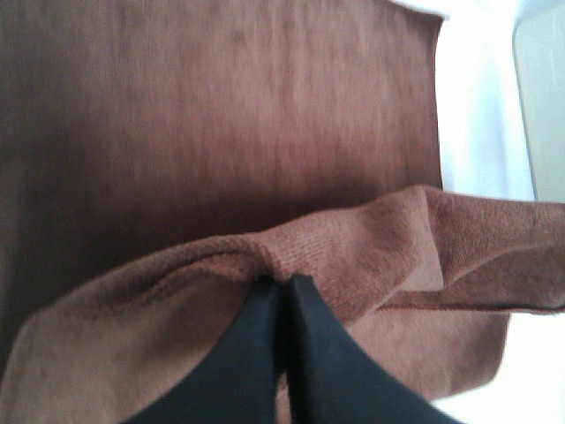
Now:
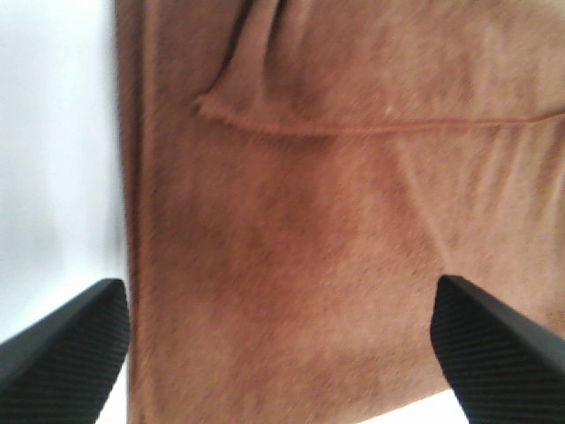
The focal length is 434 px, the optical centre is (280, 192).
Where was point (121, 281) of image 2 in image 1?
on the gripper
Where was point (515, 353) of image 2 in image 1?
on the gripper
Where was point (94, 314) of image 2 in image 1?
on the gripper
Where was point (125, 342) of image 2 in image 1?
on the gripper
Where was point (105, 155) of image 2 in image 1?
out of view
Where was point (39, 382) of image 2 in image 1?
on the gripper
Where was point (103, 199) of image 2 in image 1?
out of view
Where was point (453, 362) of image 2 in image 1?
on the gripper
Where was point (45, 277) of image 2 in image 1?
out of view
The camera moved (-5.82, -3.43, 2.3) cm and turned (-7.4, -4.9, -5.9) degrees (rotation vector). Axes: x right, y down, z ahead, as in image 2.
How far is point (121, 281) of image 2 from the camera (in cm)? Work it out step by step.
In image 1: it moves with the camera, so can't triangulate
Depth ≈ 11.6 cm
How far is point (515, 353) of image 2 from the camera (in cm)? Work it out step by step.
In image 1: it moves with the camera, so can't triangulate
Depth ≈ 8.5 cm
